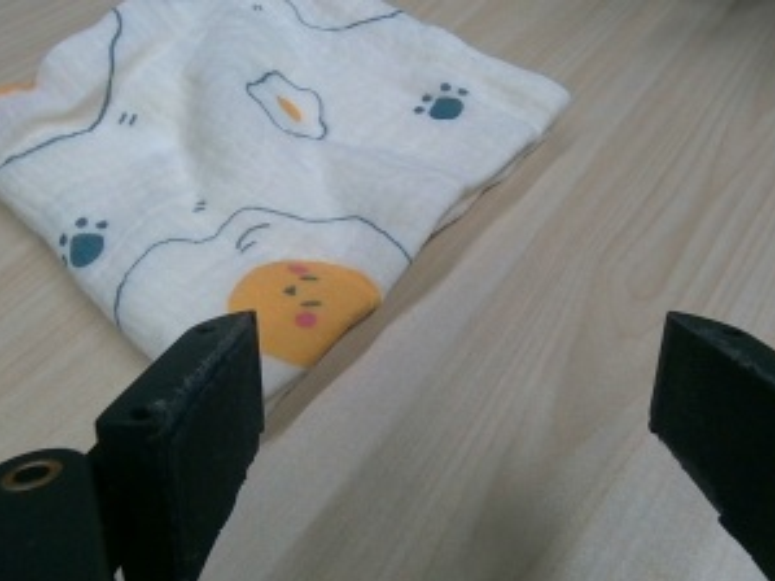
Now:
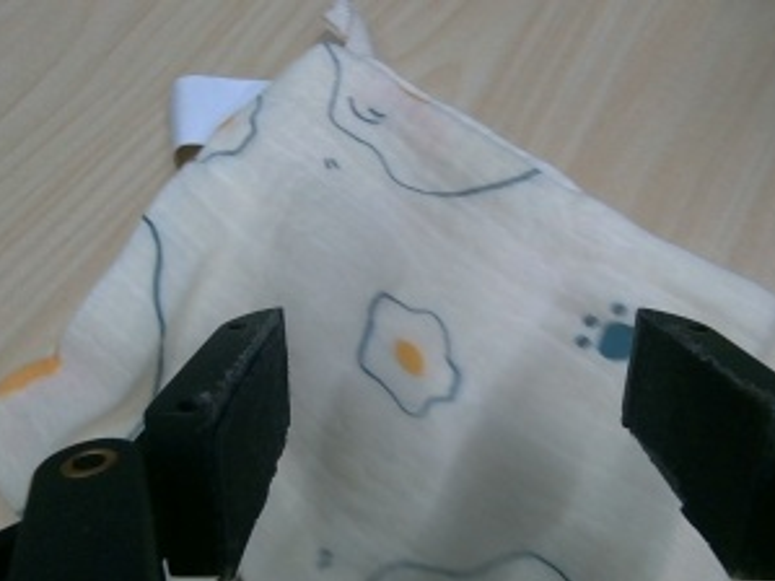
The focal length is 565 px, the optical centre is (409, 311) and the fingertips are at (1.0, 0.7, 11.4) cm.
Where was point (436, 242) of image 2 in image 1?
[325, 54]
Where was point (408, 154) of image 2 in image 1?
[314, 7]
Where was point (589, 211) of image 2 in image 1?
[433, 32]
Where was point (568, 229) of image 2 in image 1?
[418, 43]
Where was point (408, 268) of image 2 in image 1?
[302, 66]
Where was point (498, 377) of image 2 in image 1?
[354, 127]
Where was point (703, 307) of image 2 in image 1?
[508, 90]
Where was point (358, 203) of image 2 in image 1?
[273, 30]
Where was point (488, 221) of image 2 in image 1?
[363, 42]
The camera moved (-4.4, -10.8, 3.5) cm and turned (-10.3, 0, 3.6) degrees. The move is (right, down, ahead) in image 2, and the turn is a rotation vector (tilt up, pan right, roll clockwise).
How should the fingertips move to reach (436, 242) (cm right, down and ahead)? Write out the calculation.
Match in image 1: (325, 54)
Lens distortion: small
With the camera's turn undone = (325, 54) rotated by (10.3, 0, -3.6) degrees = (295, -74)
Shift in y = -74 - 242 = -316 px
Pixels from centre = -74 - 311 = -385 px
Depth = (focal length * move down - pixels from centre * move ahead) / shift = (565 * (-10.8) - (-385) * 3.5) / (-316) = (-6102 - (-1347.5)) / (-316) = -4754.5 / (-316) = 15.0 cm
Right of the camera = (x - centre x) * depth / focal length = (436 - 409) * 15.0 / 565 = 0.7 cm
Down from the camera = (y - centre y) * depth / focal length = (242 - 311) * 15.0 / 565 = -1.8 cm
Offset = (right, down, depth) - fingertips = (0.7, -1.8, 15.0) - (1.0, 0.7, 11.4) = (-0.3, -2.5, 3.6) cm
If I closed now, would that point be between the fingertips? no
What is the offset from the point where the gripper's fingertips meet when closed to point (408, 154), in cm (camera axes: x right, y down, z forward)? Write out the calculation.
Match in image 1: (314, 7)
Lens distortion: small
With the camera's turn undone = (314, 7) rotated by (10.3, 0, -3.6) degrees = (277, -132)
Shift in y = -132 - 154 = -286 px
Pixels from centre = -132 - 311 = -443 px
Depth = (focal length * move down - pixels from centre * move ahead) / shift = (565 * (-10.8) - (-443) * 3.5) / (-286) = (-6102 - (-1550.5)) / (-286) = -4551.5 / (-286) = 15.9 cm
Right of the camera = (x - centre x) * depth / focal length = (408 - 409) * 15.9 / 565 = 0.0 cm
Down from the camera = (y - centre y) * depth / focal length = (154 - 311) * 15.9 / 565 = -4.4 cm
Offset = (right, down, depth) - fingertips = (0.0, -4.4, 15.9) - (1.0, 0.7, 11.4) = (-1.0, -5.1, 4.5) cm
If I closed now, would that point be between the fingertips? no
